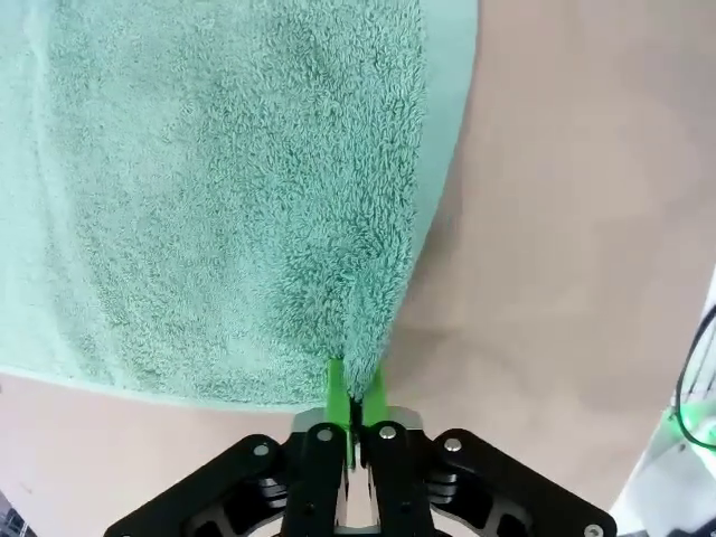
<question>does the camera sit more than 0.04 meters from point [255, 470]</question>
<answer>Yes.</answer>
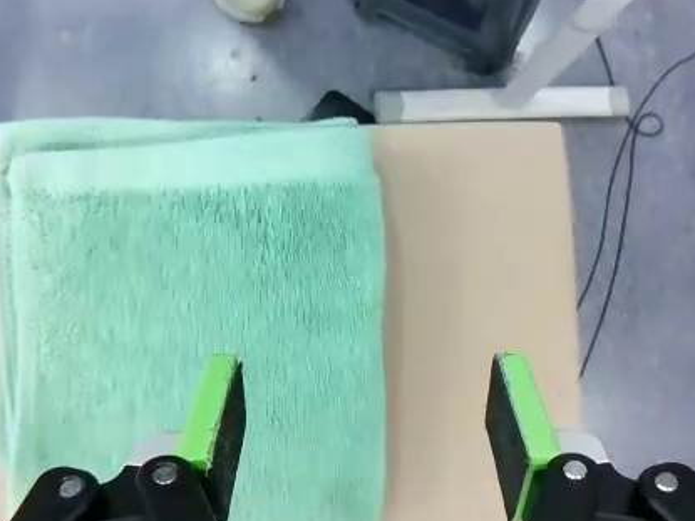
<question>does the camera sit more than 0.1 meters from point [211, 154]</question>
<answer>Yes.</answer>
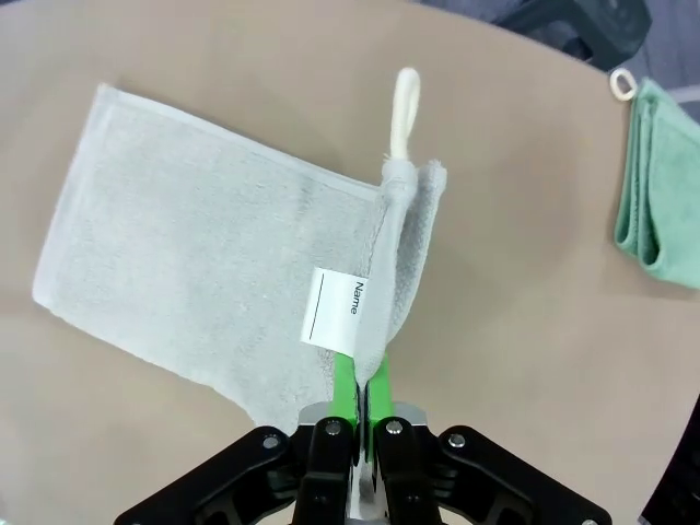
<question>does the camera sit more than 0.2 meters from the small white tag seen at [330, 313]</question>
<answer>No.</answer>
